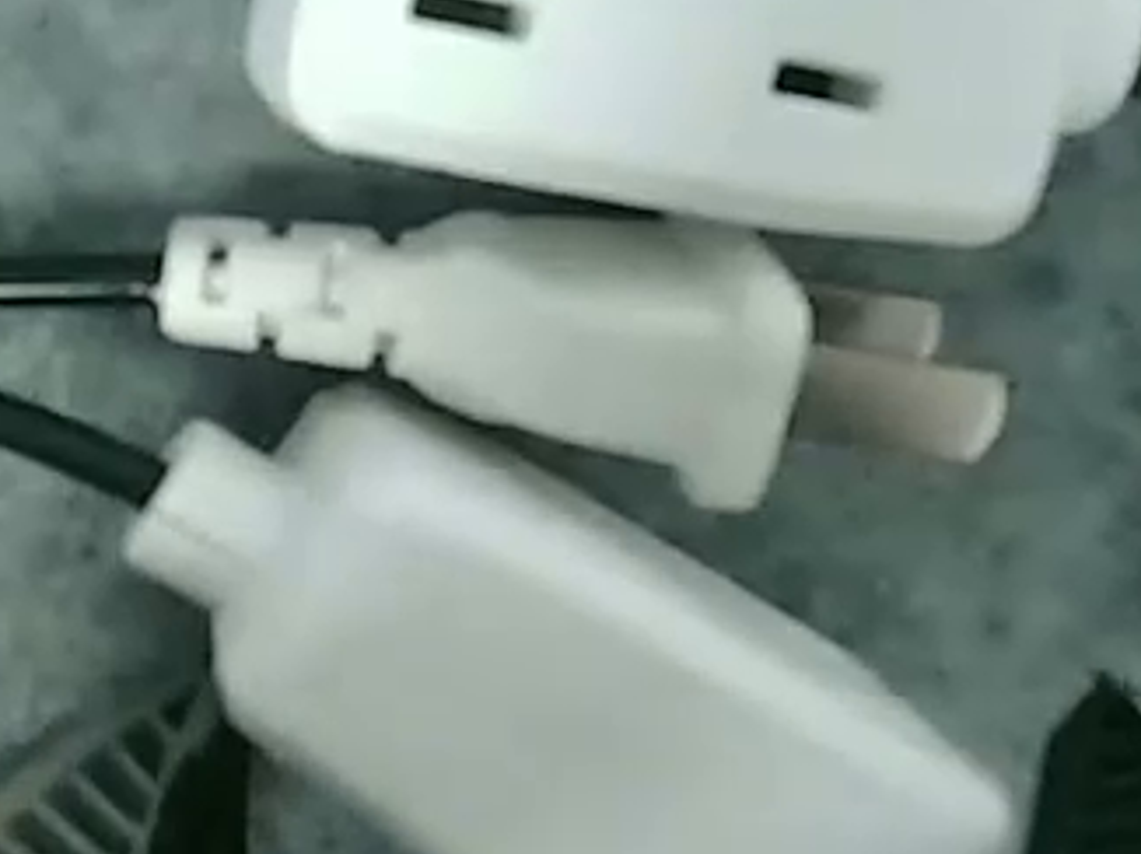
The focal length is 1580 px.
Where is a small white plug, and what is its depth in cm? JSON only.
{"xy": [642, 337], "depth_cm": 9.5}
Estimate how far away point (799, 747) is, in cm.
9.4
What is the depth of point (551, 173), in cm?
8.9
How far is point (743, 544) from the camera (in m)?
0.12
